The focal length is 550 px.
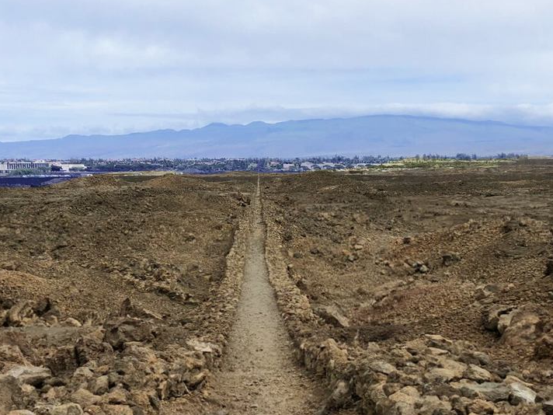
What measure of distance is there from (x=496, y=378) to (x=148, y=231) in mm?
19609

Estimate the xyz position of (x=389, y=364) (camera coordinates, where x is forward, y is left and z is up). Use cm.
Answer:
(882, -179, -248)

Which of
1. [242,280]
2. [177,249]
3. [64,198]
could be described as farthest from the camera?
[64,198]

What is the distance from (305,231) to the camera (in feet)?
93.8

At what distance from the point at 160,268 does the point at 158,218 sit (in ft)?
28.4

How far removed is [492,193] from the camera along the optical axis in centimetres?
4900

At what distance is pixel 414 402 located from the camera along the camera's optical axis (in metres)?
7.16

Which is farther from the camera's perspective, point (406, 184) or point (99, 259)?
point (406, 184)

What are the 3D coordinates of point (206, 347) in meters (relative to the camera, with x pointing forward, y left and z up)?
(10.89, 1.36, -2.71)

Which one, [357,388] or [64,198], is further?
[64,198]

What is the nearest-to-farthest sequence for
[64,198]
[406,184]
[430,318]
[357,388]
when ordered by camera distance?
1. [357,388]
2. [430,318]
3. [64,198]
4. [406,184]

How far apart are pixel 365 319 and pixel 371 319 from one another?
0.25 m

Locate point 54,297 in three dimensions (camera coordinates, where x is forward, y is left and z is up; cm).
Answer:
(1601, 629, -254)

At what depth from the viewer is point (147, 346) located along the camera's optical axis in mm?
10981

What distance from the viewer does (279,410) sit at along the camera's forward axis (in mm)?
9010

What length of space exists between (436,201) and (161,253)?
27.2m

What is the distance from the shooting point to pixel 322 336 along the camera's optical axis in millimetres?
11593

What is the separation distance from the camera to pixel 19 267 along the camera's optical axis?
18.9 meters

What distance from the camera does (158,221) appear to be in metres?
27.7

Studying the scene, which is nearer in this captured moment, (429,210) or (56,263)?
(56,263)

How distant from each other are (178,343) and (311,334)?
273 centimetres

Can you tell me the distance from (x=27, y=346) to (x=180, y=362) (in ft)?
12.4

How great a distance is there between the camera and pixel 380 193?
154 feet
